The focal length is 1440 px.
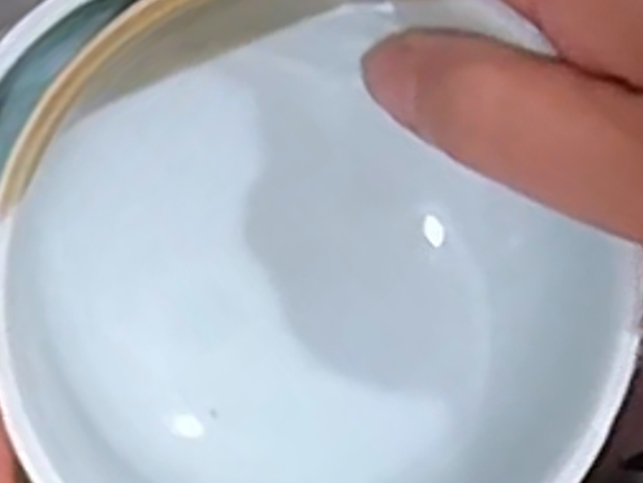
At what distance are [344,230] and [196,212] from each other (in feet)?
0.095

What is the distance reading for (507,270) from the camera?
28.1 centimetres

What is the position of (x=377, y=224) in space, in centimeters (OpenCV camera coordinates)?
(1.1, -0.3, 28.0)

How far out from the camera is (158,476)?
0.265 meters

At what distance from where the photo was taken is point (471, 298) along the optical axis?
11.06 inches

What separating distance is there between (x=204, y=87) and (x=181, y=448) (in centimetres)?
6.8

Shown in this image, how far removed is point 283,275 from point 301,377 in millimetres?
20

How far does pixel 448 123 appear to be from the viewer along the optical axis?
0.244 metres

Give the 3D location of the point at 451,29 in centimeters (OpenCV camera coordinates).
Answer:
(2.2, -3.7, 25.1)

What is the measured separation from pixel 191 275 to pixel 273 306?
0.017 m

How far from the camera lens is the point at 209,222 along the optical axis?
27.3cm

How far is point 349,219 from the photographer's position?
279 millimetres

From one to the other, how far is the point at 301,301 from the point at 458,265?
31 mm

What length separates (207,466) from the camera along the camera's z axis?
0.886 feet

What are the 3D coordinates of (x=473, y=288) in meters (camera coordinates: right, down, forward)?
(0.029, 0.009, 0.281)

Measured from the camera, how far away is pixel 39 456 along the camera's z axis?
0.231m

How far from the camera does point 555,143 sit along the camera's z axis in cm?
23.2

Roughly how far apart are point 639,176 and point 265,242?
78 millimetres
